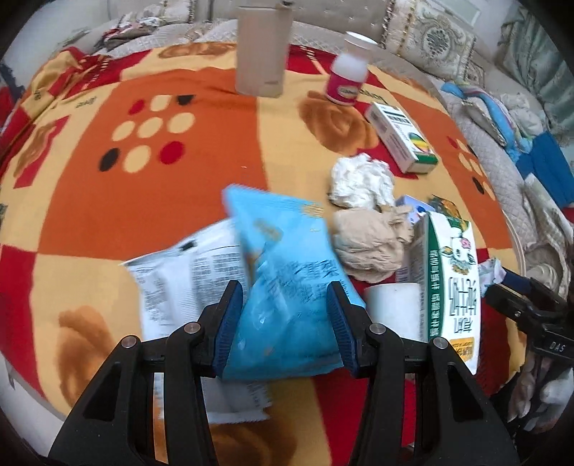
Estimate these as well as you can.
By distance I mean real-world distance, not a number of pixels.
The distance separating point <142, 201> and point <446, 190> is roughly 0.34 metres.
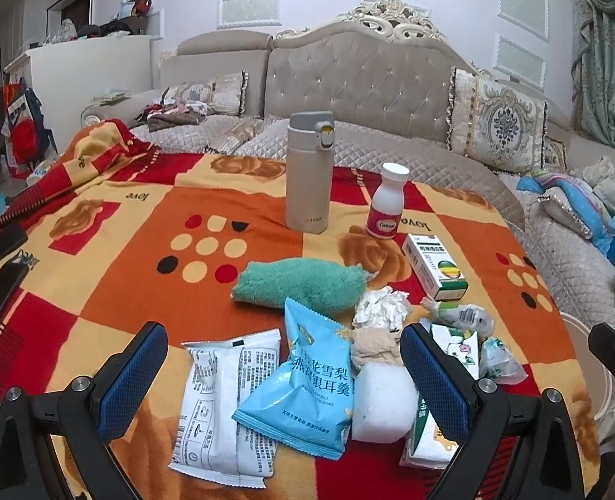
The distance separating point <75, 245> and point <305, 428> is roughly 0.42 metres.
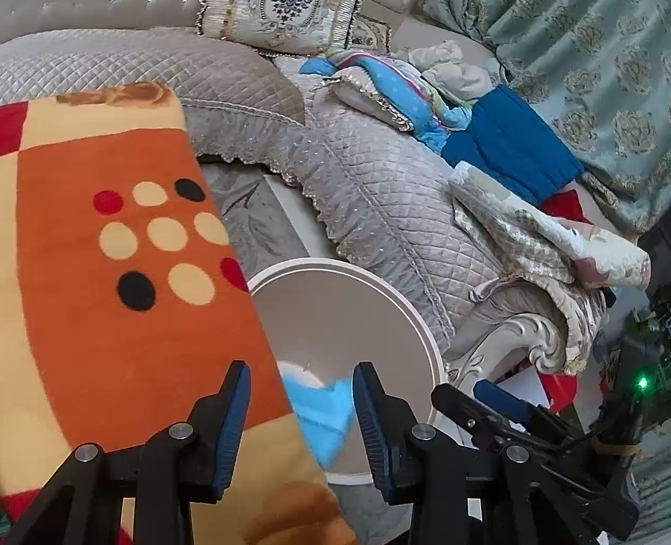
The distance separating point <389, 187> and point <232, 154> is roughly 0.57 metres.
